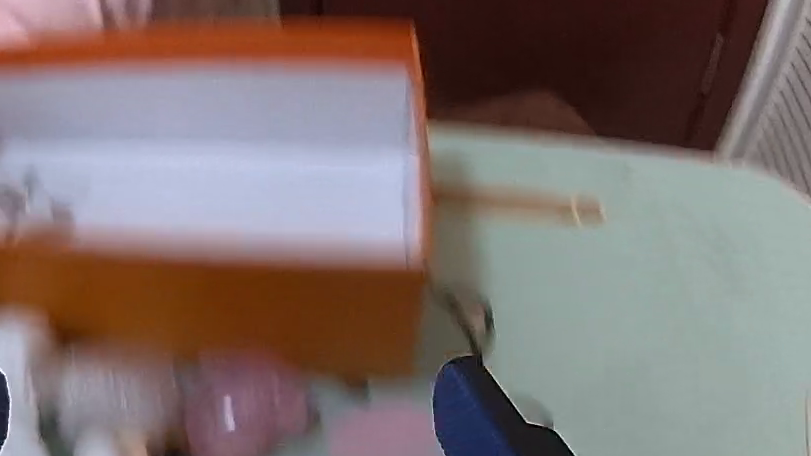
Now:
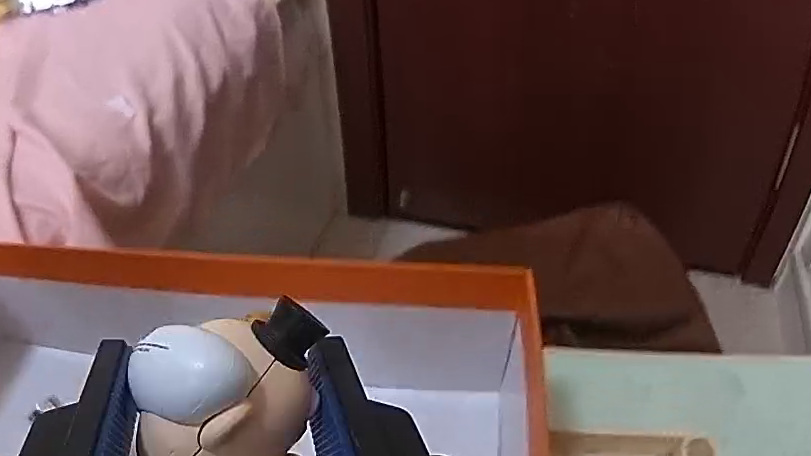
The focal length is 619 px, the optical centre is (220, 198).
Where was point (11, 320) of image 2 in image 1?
out of view
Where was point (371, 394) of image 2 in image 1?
[293, 160]
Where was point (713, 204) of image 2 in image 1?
[640, 106]
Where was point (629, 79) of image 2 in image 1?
out of view
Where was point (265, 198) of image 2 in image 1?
hidden
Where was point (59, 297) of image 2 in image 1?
[28, 90]
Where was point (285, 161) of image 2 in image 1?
hidden
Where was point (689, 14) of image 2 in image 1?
out of view
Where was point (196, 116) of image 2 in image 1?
out of view
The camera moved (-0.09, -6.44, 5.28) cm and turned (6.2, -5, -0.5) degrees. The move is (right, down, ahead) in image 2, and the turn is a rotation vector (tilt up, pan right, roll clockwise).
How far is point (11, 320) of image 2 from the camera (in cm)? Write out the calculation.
Match in image 1: out of view, so can't triangulate
Depth ≈ 27.7 cm
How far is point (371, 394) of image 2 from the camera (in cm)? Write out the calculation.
Match in image 1: (293, 160)
Lens distortion: too large to triangulate
Depth ≈ 23.3 cm
